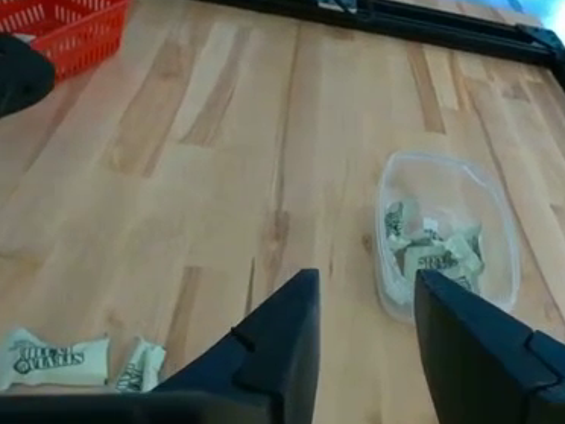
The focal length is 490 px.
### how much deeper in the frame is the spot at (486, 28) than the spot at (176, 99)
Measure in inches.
7.4 inches

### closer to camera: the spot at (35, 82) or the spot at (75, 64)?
The spot at (35, 82)

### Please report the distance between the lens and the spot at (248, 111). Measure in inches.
18.7 inches

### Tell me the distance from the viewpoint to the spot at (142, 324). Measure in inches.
12.1 inches

